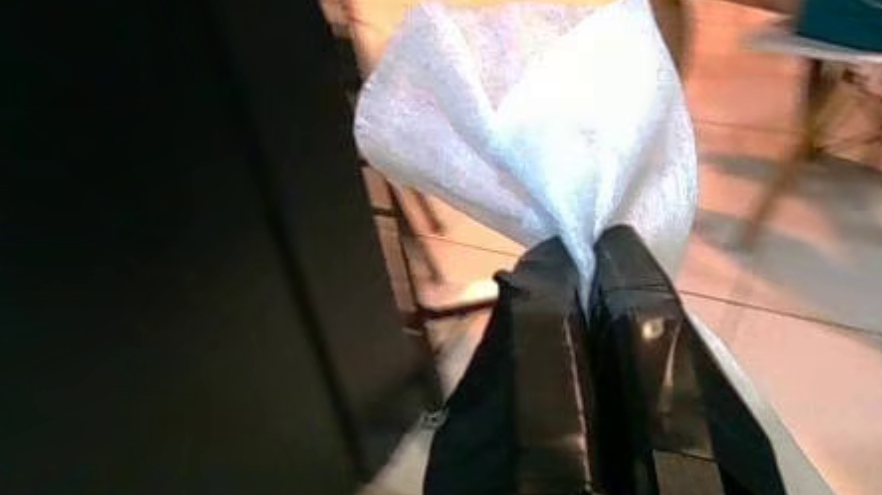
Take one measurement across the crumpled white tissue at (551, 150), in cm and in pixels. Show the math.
Actual size: about 4.9 cm
Endpoints: (368, 158), (694, 145)
Size in the image = sqrt((694 - 368)^2 + (158 - 145)^2) = 326 px
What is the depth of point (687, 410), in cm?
6.9
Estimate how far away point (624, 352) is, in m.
0.073
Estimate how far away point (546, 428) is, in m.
0.067
